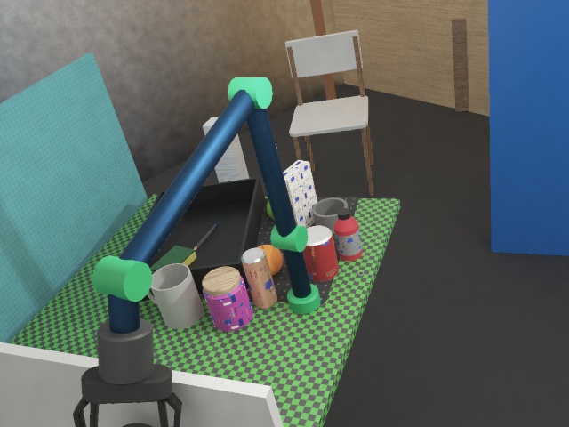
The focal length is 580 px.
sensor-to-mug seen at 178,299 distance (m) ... 1.24
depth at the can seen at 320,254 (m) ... 1.27
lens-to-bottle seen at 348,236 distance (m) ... 1.32
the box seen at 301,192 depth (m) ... 1.46
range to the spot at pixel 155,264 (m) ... 1.46
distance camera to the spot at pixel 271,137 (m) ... 1.03
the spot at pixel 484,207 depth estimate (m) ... 3.06
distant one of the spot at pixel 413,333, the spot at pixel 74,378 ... spot at pixel 413,333
